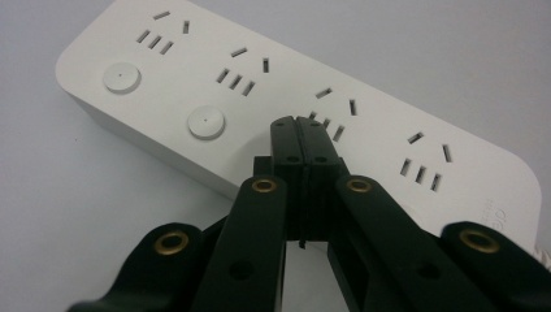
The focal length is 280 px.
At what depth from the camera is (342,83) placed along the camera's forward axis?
0.124 m

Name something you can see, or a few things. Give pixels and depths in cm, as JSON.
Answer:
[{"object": "power strip", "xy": [363, 130], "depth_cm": 11.7}]

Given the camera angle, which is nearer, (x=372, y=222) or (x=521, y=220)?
(x=372, y=222)

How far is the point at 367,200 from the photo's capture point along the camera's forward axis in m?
0.071

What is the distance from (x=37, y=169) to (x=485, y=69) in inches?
9.94

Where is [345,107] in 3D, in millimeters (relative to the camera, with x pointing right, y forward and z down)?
(30, 120, -21)

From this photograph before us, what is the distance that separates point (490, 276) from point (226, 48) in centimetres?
12.1

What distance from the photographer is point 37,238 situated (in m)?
0.124

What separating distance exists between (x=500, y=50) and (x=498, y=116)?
0.050 metres

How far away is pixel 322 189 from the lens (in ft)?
0.274

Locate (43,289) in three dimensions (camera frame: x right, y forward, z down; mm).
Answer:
(-97, 117, 56)

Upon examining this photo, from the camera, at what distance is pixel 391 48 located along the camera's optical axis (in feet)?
0.565

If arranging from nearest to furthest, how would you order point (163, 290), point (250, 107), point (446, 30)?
point (163, 290) → point (250, 107) → point (446, 30)

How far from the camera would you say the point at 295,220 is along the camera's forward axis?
0.086 metres

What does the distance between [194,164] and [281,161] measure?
0.045 meters

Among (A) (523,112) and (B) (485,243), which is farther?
(A) (523,112)

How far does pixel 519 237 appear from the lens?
10.4 centimetres

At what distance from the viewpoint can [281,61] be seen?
0.416ft
